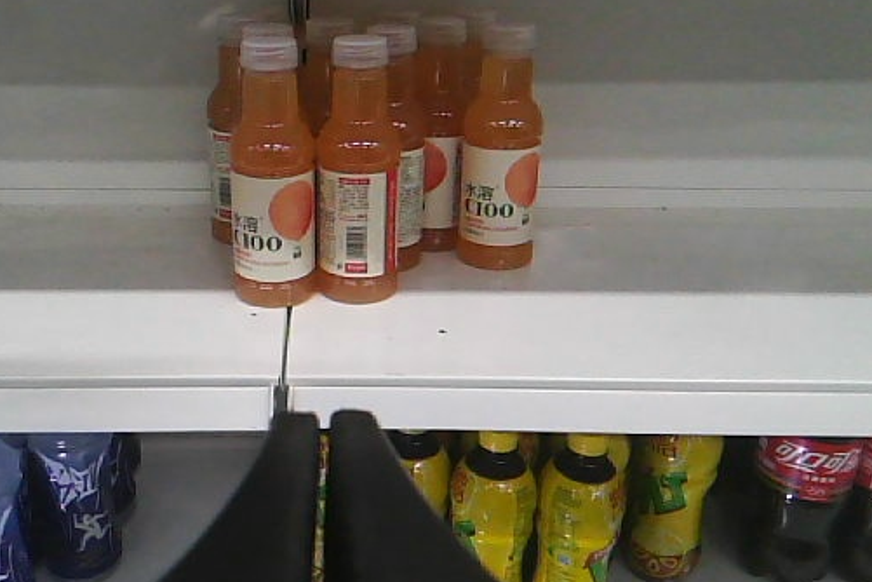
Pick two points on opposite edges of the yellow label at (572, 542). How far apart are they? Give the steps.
Actual size ≈ 5.5 cm
Edges: (541, 539), (613, 546)
Apparent size = √((613 - 541)² + (546 - 539)²) = 72 px
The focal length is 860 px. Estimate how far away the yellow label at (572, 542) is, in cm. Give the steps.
Depth = focal length × actual size / apparent size = 860 × 5.5 / 72 = 65.7 cm
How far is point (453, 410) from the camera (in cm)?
56.0
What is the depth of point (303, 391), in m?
0.559
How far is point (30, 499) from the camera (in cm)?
75.0
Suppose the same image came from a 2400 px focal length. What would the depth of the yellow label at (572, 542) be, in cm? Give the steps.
Depth = focal length × actual size / apparent size = 2400 × 5.5 / 72 = 183.3 cm
